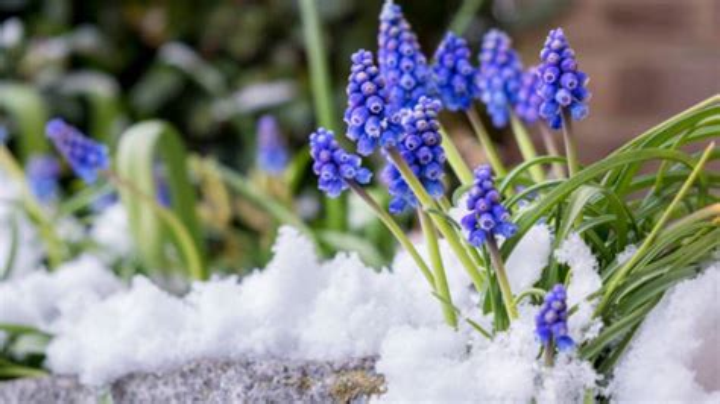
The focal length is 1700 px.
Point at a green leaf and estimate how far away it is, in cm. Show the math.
Pixel: (582, 181)
Edge pixels: (503, 243), (681, 152)
Apparent size = √((681 - 503)² + (243 - 152)²) = 200 px
Physical size ≈ 7.5 cm
Depth = focal length × physical size / apparent size = 1700 × 7.5 / 200 = 63.8 cm
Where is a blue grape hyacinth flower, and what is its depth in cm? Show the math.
Pixel: (418, 155)
Edge pixels: (404, 210), (429, 97)
Apparent size = √((429 - 404)² + (210 - 97)²) = 116 px
Physical size ≈ 4.3 cm
Depth = focal length × physical size / apparent size = 1700 × 4.3 / 116 = 63.0 cm
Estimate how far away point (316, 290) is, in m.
0.730
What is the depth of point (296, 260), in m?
0.727
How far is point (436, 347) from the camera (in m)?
0.644
